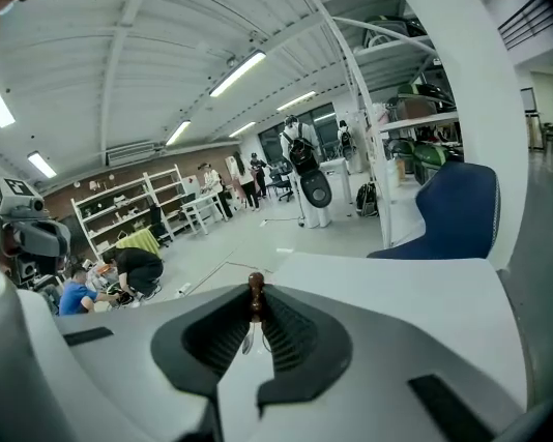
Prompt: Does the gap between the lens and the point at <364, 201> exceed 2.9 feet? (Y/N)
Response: Y

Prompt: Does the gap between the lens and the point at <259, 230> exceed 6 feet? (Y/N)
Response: Y

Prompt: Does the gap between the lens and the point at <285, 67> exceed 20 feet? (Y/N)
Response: N

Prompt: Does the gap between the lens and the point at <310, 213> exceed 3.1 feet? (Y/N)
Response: Y

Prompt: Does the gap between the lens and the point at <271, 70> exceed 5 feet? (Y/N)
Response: Y

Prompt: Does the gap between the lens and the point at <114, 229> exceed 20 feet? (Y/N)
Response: N

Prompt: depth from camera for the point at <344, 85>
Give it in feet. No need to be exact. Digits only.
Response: 13

